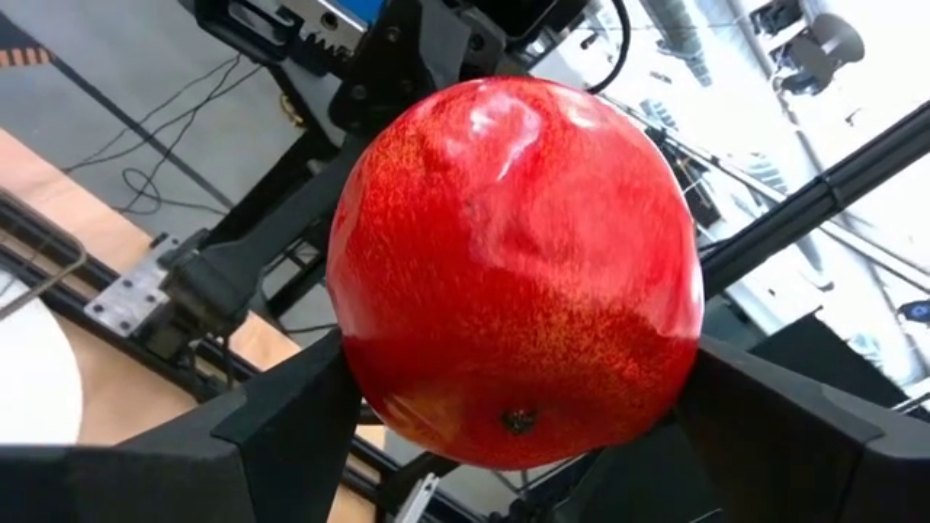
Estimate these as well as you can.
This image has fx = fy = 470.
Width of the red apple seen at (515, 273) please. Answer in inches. My estimate is 2.6 inches.
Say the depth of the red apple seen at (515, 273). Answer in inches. 2.8 inches, roughly.
